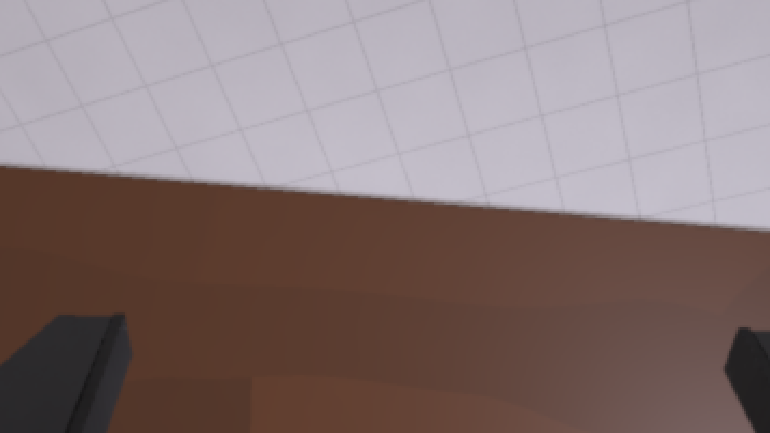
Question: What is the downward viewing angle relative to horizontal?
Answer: 58 deg.

